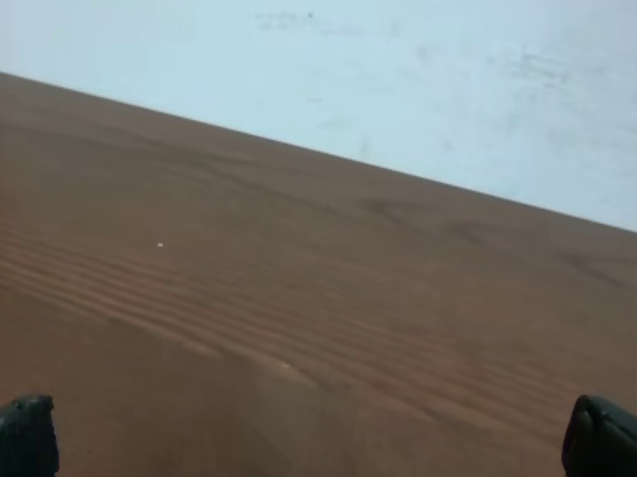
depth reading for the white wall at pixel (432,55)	53.9 centimetres
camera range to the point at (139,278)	37.3 centimetres
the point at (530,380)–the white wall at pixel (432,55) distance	33.3 centimetres
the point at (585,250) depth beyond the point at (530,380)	17.6 centimetres
